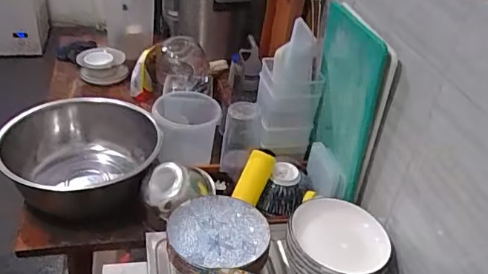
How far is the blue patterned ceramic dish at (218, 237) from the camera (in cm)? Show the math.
Edges: (166, 233), (270, 233)
Physical span ≈ 20.6 cm
Span in the image = 270 - 166 = 104 px
Focal length ≈ 480 px
Depth = focal length × physical span / span in the image = 480 × 20.6 / 104 = 95.1 cm
